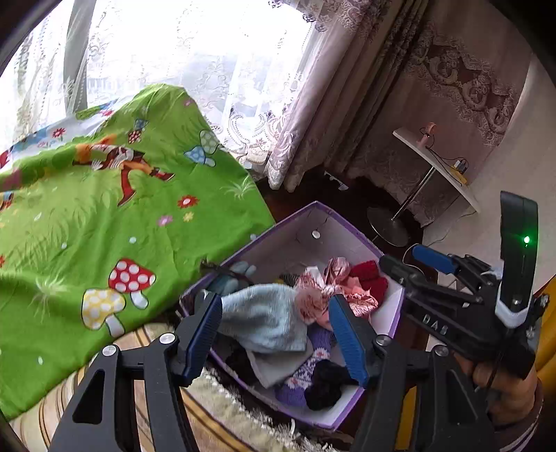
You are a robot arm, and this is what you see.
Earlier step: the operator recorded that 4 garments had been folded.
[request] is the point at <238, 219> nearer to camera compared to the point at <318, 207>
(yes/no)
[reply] yes
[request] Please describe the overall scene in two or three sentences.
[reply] A purple-rimmed bin filled with crumpled fabric items in various colours stands beside a surface covered with a bright green, mushroom-patterned cloth. Black gripper fingers reach in from the bottom edge, and a hand holds another black gripper device on the right. Sheer white curtains and heavier mauve drapes hang in the background.
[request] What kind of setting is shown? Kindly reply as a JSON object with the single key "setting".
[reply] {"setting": "indoor room in a home"}
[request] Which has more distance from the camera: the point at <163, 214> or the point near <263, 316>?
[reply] the point at <163, 214>
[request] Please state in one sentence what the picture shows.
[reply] The picture shows black grippers positioned around an open container of assorted fabric items in a curtained room.
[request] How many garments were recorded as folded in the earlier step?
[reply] 4 garments
